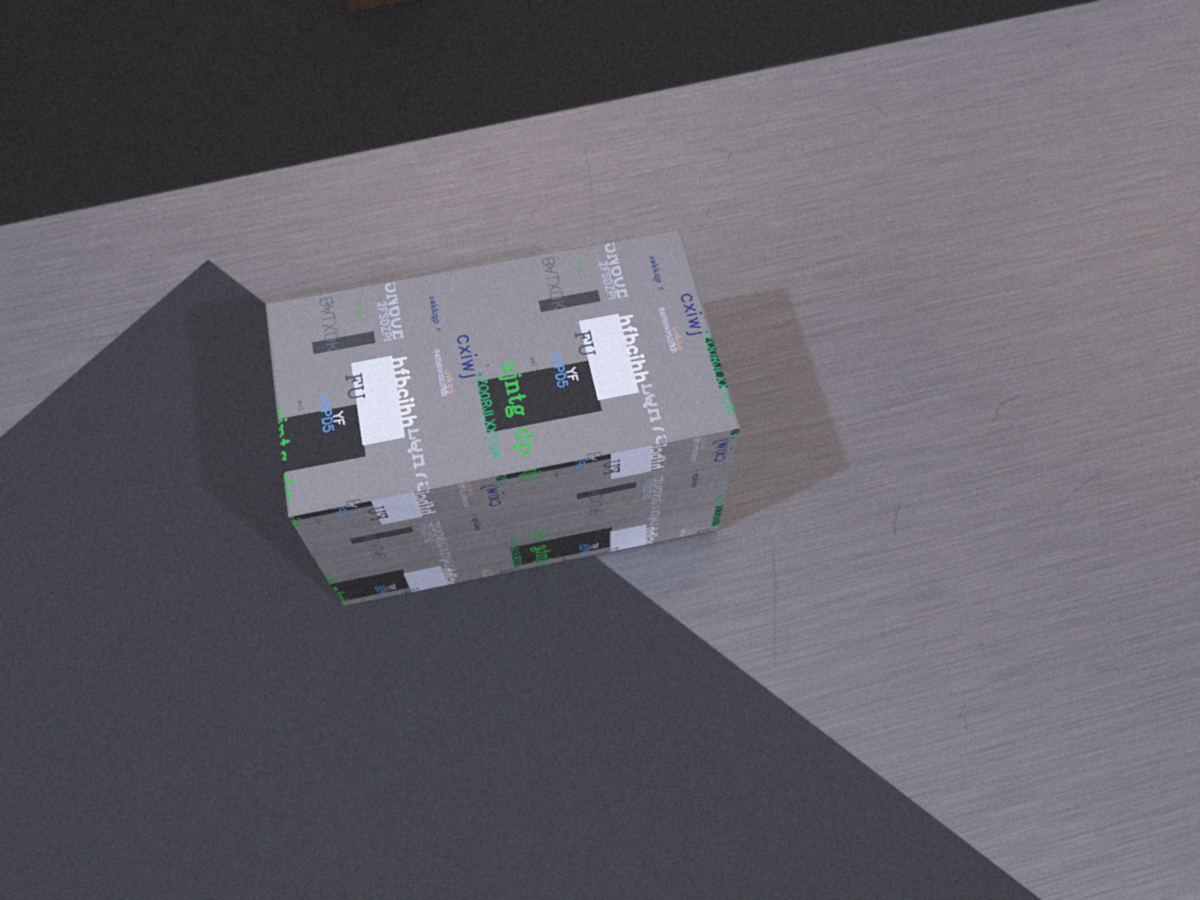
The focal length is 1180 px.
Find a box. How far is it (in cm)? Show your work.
Position in the image: (501, 416)
Opposite edges: (282, 458), (724, 378)
Span in the image = sqrt((724 - 282)^2 + (458 - 378)^2) = 449 px
Real span ≈ 12.3 cm
Distance from the camera = focal length * real span / span in the image = 1180 * 12.3 / 449 = 32.3 cm
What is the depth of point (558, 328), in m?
0.337
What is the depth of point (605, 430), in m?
0.322
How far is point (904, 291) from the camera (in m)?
0.431
